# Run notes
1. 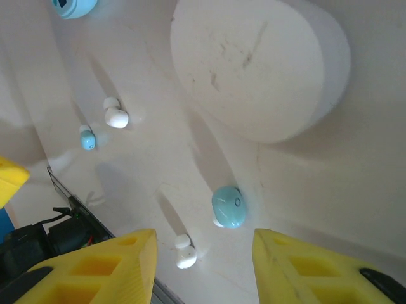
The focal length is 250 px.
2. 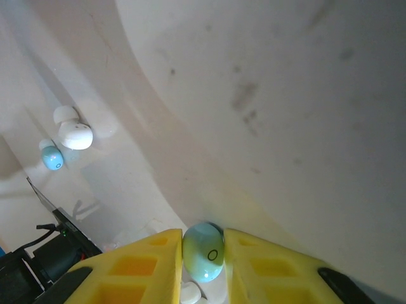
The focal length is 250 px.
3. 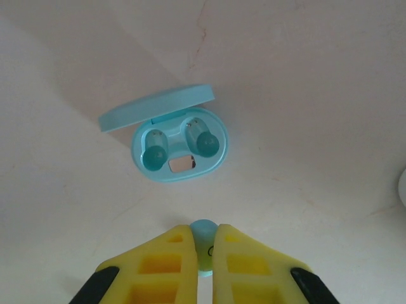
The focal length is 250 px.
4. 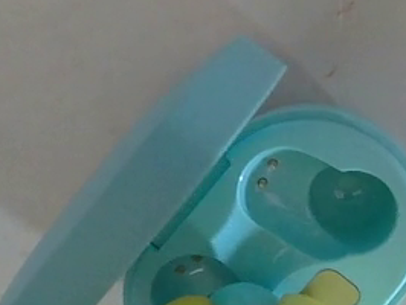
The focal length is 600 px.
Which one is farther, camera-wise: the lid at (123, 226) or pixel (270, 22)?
pixel (270, 22)
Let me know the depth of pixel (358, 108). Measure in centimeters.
10.9 centimeters
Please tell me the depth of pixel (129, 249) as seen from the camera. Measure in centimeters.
7.6 centimeters
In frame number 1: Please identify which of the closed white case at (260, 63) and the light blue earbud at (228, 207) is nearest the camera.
the closed white case
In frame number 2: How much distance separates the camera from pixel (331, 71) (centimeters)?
4.2 centimeters
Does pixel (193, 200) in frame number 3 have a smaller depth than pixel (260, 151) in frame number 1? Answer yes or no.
no
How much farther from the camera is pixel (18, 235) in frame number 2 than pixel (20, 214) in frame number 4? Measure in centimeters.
51.2 centimeters
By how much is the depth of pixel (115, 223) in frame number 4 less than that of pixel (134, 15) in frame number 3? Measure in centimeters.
7.2 centimeters
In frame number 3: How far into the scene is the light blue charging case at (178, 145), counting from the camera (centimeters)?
14.4 centimeters
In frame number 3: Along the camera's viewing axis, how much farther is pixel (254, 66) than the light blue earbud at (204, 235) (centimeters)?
5.9 centimeters
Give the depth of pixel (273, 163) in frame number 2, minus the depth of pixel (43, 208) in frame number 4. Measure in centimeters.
-6.5 centimeters
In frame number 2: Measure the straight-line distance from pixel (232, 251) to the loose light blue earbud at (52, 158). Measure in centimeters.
19.3 centimeters
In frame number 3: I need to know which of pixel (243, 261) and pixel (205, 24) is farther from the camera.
pixel (205, 24)
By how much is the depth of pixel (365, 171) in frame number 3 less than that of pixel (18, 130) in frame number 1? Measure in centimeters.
49.2 centimeters
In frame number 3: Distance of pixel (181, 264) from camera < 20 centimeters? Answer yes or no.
yes
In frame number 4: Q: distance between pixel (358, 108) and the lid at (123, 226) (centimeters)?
5.3 centimeters
